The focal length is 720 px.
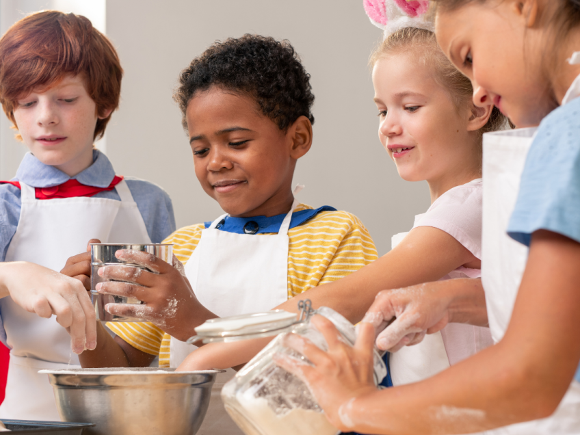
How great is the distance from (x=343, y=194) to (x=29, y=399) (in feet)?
3.90

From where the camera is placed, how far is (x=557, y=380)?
1.98ft

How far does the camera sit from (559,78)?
2.50ft

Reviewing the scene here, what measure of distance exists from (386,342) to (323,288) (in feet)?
0.69

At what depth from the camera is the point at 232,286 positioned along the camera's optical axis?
1.25 meters

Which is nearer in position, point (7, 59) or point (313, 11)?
point (7, 59)

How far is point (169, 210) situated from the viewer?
1519mm

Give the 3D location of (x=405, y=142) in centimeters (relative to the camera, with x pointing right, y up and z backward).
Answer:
(19, 12, -119)

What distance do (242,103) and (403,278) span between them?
431mm

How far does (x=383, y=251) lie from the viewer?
2243mm

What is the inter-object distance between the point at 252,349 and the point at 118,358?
36 centimetres

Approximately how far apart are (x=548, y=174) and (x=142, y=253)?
21.1 inches

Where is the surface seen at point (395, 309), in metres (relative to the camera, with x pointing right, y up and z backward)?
(0.13, -0.11, -0.87)

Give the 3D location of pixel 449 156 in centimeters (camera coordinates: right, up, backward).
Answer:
(26, 10, -119)

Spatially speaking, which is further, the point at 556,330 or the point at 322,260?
the point at 322,260

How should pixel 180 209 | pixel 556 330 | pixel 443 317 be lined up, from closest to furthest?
pixel 556 330 < pixel 443 317 < pixel 180 209

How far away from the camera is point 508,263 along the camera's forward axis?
30.0 inches

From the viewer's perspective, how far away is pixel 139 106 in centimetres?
198

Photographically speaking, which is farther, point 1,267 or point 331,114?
point 331,114

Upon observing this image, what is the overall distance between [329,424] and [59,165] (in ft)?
2.79

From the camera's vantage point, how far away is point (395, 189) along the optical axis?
2.26 metres

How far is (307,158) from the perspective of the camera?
2.19 metres

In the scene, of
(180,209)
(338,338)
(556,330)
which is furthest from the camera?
(180,209)
